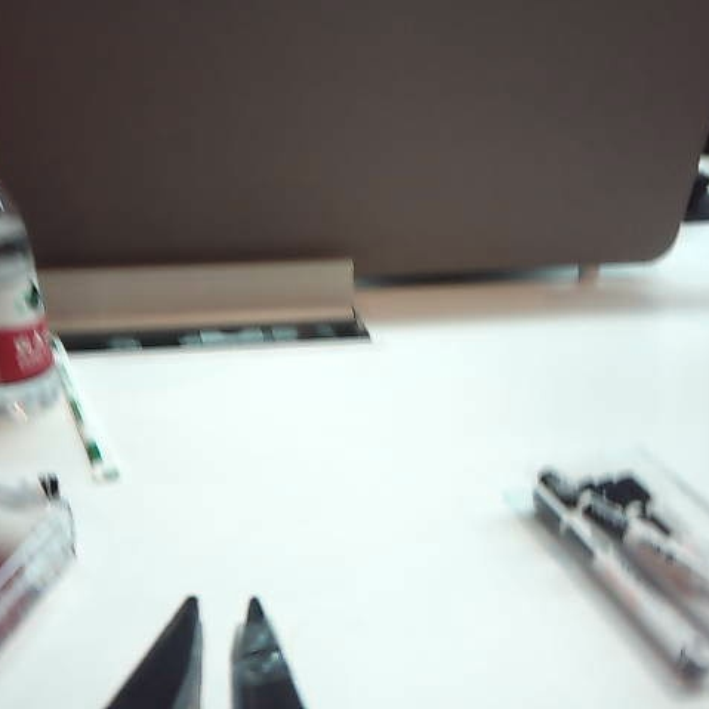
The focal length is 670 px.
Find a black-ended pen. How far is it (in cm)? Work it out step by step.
Pixel: (674, 635)
Endpoints: (534, 490), (707, 671)
Apparent size = sqrt((707 - 534)^2 + (671 - 490)^2) = 250 px
True size: about 14.0 cm
Distance = focal length * true size / apparent size = 670 * 14.0 / 250 = 37.5 cm
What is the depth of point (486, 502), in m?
0.472
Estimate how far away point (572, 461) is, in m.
0.517
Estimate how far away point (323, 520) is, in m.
0.452
